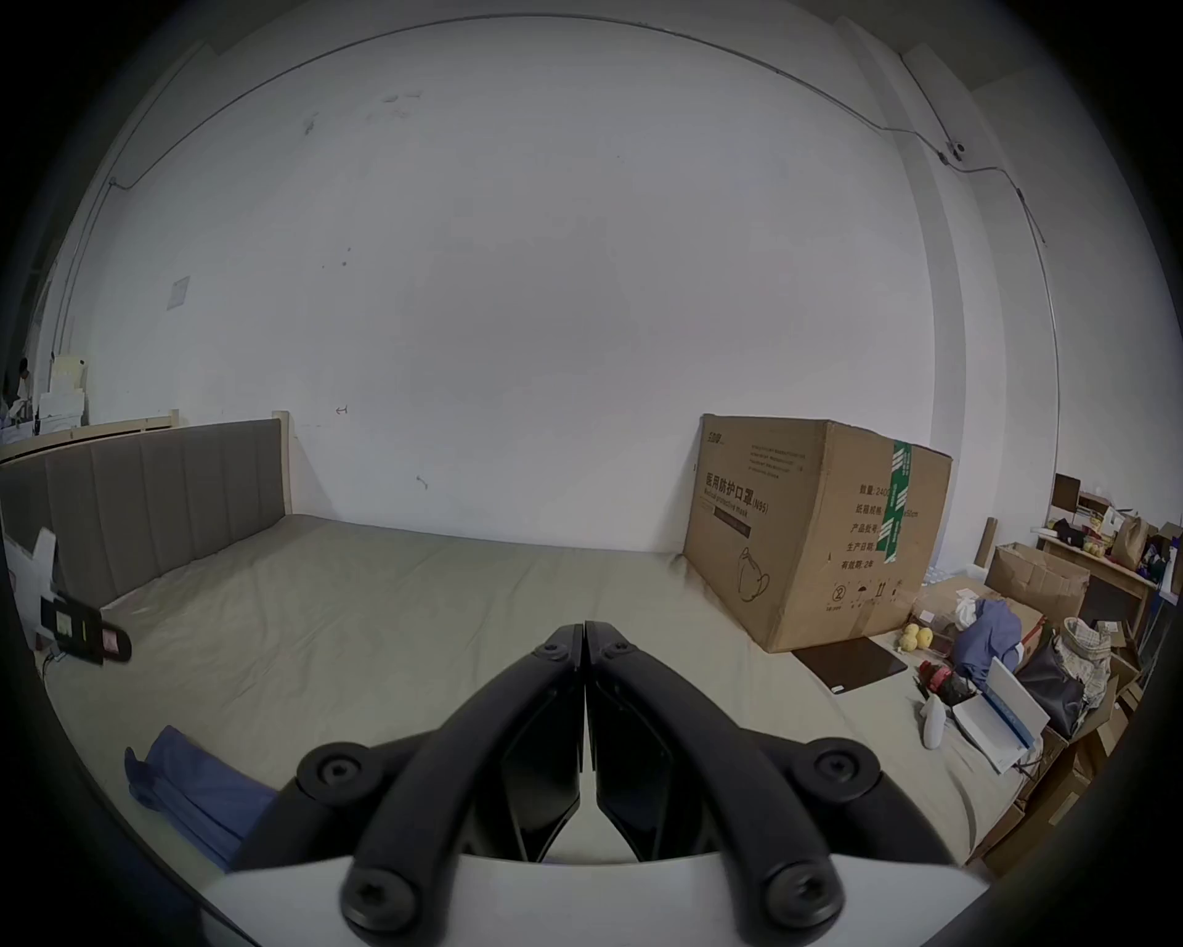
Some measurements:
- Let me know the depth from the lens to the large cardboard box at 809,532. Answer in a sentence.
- From where the picture was taken, the large cardboard box at 809,532 is about 57.3 cm away.
